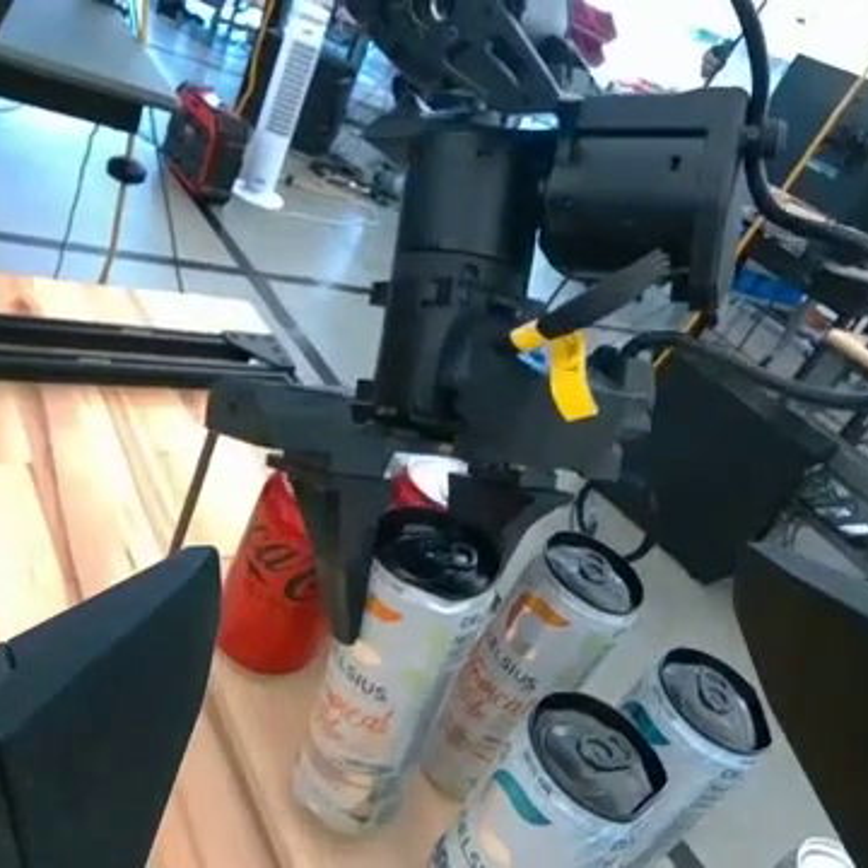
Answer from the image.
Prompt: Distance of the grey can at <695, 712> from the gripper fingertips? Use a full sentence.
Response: The distance from the fingertips to the grey can at <695, 712> is 25.7cm.

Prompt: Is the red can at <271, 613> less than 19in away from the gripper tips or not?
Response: yes

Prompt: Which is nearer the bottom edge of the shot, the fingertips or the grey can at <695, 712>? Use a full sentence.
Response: The grey can at <695, 712> is nearer the bottom of the shot than the fingertips.

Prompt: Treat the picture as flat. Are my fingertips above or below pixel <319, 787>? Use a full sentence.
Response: The fingertips appear above pixel <319, 787> in the picture.

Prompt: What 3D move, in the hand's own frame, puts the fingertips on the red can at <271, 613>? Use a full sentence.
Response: In the end effector's own frame, reaching the red can at <271, 613> takes a move of 8.6cm left, 17.6cm down and 25.7cm forward.

